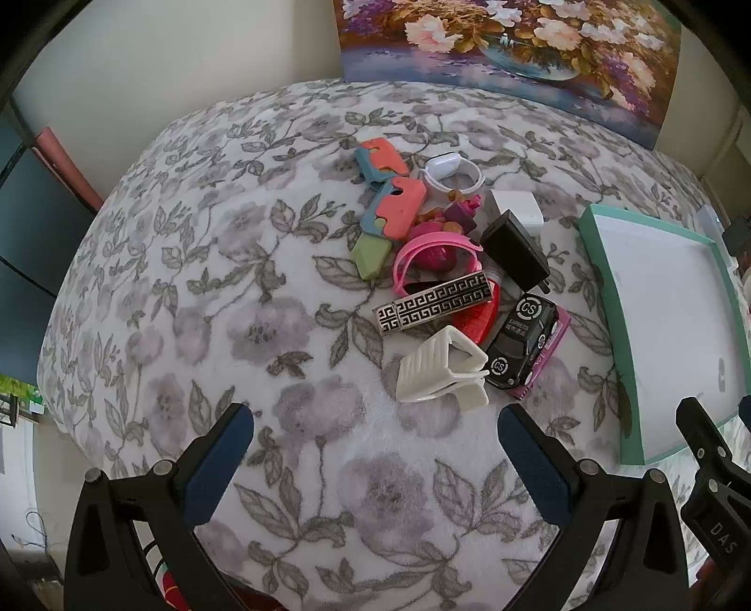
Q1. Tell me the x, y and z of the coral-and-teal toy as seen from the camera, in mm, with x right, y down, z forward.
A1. (14, -118, 234)

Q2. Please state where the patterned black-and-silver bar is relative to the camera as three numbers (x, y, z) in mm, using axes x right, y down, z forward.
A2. (41, -11, 183)

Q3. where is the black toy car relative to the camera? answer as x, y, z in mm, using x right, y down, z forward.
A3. (94, 15, 163)

